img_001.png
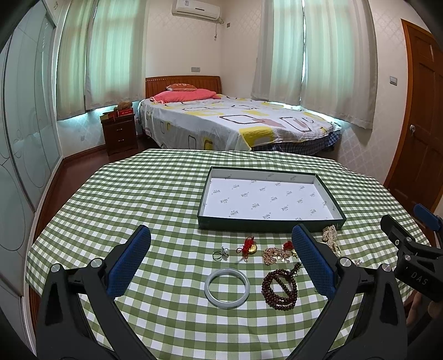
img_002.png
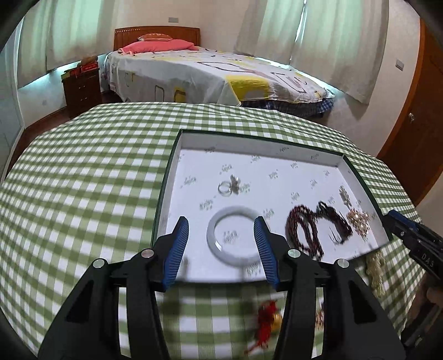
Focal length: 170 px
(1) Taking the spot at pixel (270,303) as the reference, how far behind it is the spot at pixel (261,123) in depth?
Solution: 239 millimeters
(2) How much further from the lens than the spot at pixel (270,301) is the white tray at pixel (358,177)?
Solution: 124 millimeters
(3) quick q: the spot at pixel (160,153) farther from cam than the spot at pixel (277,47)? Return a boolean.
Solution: false
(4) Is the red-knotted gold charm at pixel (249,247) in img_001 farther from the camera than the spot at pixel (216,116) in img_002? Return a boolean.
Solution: false
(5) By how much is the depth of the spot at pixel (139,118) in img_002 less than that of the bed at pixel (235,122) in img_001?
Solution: 545 millimeters
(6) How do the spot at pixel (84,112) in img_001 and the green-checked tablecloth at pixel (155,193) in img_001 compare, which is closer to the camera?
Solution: the green-checked tablecloth at pixel (155,193) in img_001
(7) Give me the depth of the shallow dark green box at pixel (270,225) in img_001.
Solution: 312 millimeters
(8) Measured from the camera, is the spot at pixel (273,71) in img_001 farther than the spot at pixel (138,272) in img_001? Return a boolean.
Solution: true
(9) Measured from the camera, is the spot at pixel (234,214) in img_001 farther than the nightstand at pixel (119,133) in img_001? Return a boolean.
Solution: false
